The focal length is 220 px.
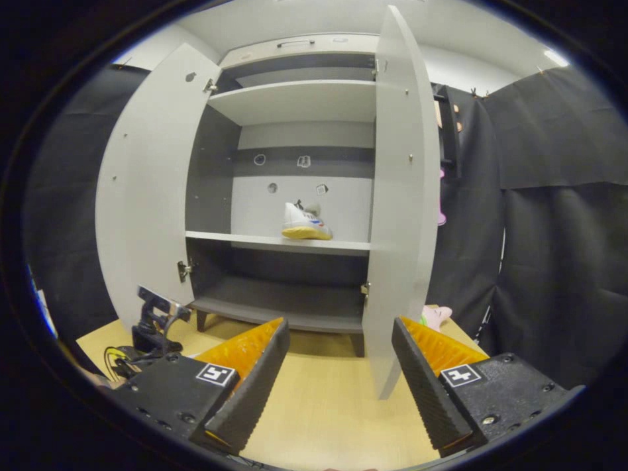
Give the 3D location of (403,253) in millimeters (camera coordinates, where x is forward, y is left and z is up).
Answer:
(194, -87, -20)

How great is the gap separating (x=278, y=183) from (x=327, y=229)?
31.3cm

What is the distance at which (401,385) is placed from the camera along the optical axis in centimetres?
32.3

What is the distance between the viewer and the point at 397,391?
1.003 ft

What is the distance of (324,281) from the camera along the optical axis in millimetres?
698

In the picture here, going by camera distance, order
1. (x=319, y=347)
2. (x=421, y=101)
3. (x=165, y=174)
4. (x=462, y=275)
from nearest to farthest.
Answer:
(x=421, y=101), (x=165, y=174), (x=319, y=347), (x=462, y=275)

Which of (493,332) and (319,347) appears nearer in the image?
(319,347)

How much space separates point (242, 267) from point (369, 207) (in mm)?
507

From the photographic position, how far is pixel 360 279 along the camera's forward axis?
2.229 ft

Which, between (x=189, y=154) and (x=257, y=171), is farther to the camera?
(x=257, y=171)

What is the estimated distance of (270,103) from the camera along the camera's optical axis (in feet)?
1.726

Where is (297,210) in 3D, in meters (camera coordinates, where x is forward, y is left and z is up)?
(0.431, 0.035, 0.057)

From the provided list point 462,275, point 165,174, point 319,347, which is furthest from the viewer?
point 462,275

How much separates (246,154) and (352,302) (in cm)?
67.6

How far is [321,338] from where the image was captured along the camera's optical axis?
54.2 centimetres

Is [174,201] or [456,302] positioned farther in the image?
[456,302]

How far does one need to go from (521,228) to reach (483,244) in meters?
0.239

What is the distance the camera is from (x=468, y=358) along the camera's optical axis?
0.067m

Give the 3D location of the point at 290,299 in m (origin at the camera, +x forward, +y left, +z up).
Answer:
(0.554, 0.067, -0.198)

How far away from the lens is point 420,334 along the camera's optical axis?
0.108 meters

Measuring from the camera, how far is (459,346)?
0.080 m

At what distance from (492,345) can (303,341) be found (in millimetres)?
1133

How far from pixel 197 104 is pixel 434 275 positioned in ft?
3.967
